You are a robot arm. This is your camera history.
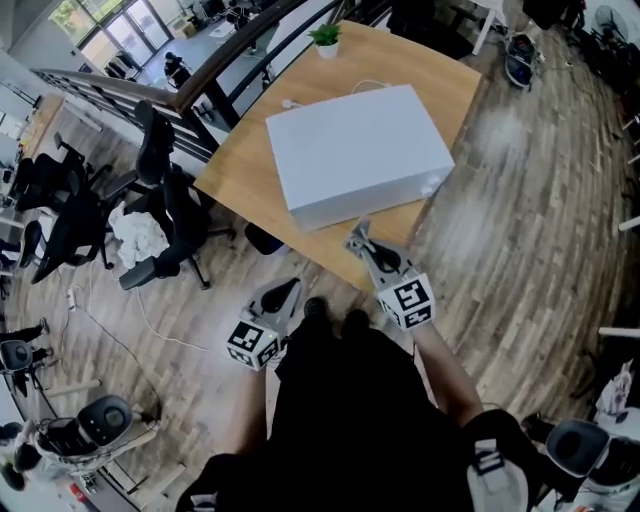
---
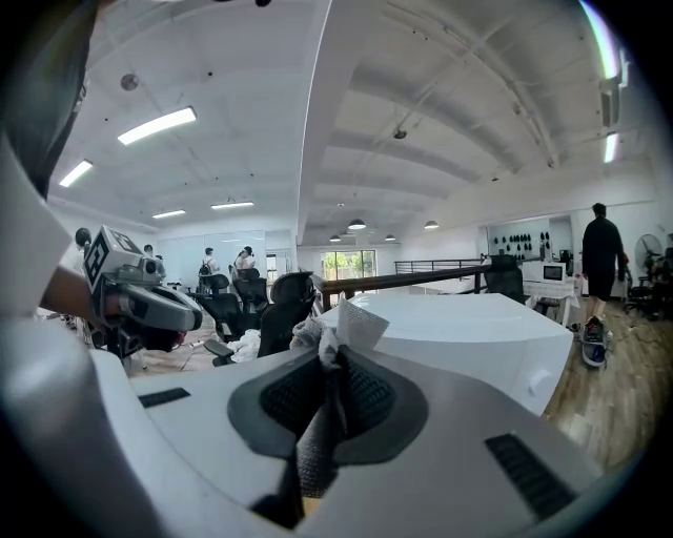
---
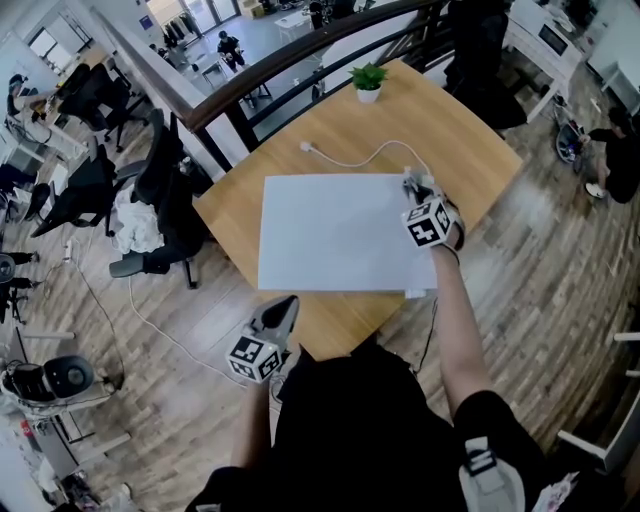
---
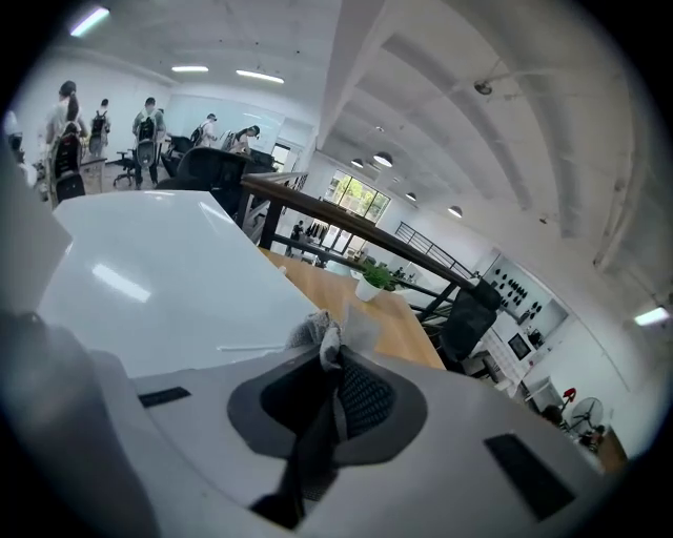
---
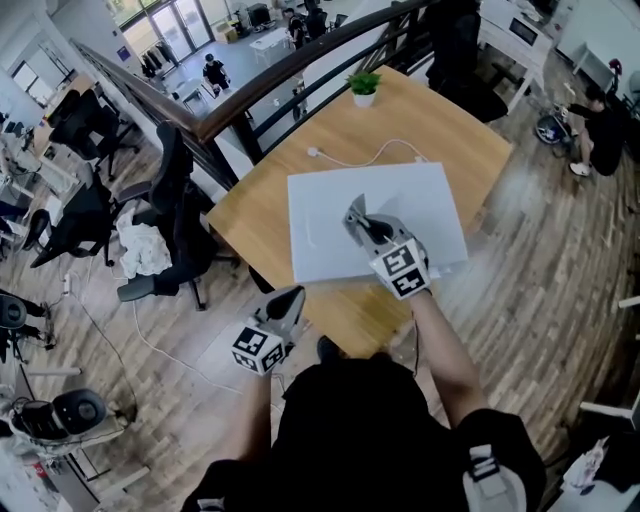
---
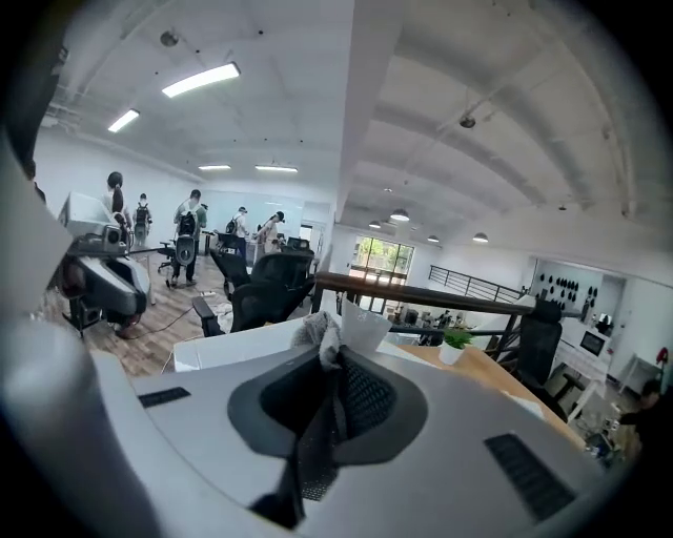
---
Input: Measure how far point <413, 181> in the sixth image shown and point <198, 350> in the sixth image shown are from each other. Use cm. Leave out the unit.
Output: 564
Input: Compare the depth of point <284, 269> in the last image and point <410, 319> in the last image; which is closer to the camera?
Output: point <284, 269> in the last image
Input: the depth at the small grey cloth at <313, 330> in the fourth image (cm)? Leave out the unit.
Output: 11
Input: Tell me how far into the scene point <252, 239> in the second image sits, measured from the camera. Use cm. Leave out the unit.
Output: 500
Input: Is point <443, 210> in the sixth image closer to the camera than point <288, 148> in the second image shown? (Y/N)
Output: N
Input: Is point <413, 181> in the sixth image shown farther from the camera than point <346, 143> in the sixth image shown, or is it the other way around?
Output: point <413, 181> in the sixth image shown
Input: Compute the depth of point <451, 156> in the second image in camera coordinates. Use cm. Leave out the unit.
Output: 313
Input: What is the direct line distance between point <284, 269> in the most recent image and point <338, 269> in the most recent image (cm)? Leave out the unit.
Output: 661
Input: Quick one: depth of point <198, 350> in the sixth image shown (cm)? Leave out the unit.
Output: 15
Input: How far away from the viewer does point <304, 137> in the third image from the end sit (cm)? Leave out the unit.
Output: 407
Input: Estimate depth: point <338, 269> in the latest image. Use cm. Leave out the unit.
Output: 731
